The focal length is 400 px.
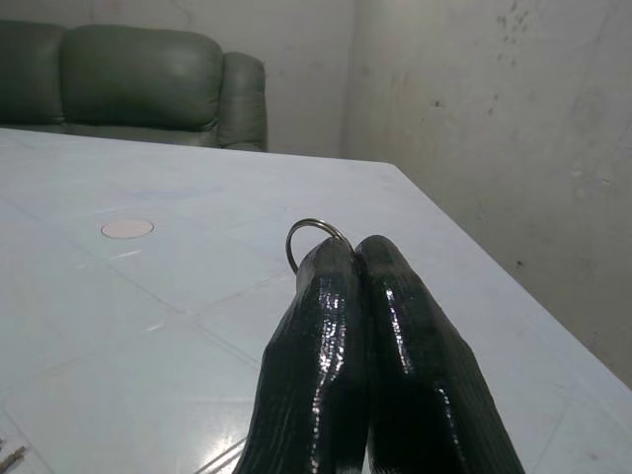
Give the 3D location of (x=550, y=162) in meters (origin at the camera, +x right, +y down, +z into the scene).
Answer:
(0.312, -0.089, 0.545)

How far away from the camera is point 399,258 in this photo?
3.46 inches

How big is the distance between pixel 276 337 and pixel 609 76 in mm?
551

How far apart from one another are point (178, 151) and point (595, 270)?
0.755 metres

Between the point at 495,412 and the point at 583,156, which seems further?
the point at 583,156

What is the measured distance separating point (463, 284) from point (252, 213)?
0.832 feet

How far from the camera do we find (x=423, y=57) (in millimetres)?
934

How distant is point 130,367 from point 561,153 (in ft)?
1.789

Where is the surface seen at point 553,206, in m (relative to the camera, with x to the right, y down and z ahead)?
(0.310, -0.029, 0.535)

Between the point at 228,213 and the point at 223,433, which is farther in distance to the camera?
the point at 228,213

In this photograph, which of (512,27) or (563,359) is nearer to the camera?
(563,359)

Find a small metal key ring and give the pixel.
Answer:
(314,232)

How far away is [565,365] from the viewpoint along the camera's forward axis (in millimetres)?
293

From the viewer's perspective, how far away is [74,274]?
0.340 metres

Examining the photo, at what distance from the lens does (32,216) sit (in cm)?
43.0

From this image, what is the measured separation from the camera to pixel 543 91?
566mm

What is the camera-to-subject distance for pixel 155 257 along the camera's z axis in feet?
1.240

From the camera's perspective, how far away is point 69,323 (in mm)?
283
